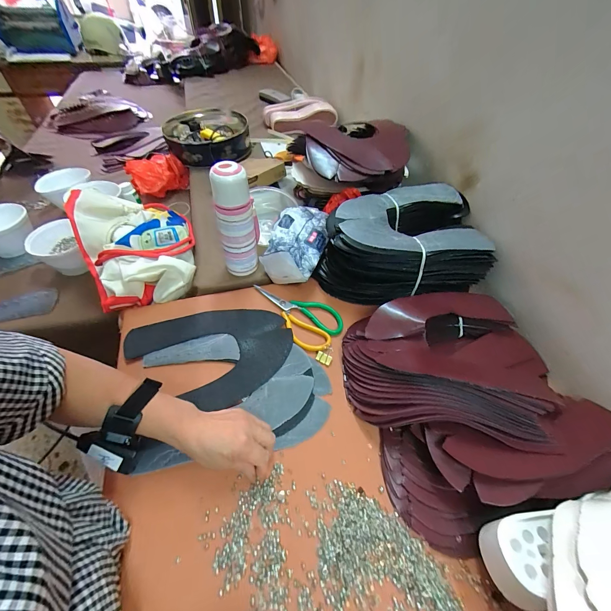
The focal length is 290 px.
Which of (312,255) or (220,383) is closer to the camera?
(220,383)

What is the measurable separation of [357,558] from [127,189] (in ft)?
3.09

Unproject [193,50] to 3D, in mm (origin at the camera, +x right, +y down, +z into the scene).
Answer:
(-476, -1079, 1230)

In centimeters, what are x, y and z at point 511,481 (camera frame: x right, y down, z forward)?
(24.6, 21.0, 34.6)

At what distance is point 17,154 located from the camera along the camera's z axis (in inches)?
35.61

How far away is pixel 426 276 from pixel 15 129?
234.5 cm

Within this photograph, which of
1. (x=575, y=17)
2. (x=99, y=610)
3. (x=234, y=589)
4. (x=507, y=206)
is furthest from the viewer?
(x=507, y=206)

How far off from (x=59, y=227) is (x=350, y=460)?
0.78 metres

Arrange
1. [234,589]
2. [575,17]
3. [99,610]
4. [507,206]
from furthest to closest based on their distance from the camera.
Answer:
[507,206] > [575,17] > [234,589] > [99,610]

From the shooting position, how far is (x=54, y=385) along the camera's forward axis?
0.948ft

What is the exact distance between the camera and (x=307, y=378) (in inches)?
18.39

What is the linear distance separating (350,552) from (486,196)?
0.61 metres

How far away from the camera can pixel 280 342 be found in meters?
0.51

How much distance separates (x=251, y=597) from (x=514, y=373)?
0.46 m

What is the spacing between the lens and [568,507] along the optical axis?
314mm

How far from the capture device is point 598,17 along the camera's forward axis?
375 mm

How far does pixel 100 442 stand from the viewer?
1.120 feet

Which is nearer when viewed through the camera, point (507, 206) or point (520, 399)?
point (520, 399)

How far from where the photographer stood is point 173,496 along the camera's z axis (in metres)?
0.37

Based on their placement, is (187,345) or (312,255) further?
(312,255)

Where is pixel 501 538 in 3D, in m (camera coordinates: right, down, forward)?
(0.209, 0.249, 0.310)

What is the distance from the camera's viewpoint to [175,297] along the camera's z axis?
1.882ft

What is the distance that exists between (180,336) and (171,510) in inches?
10.19
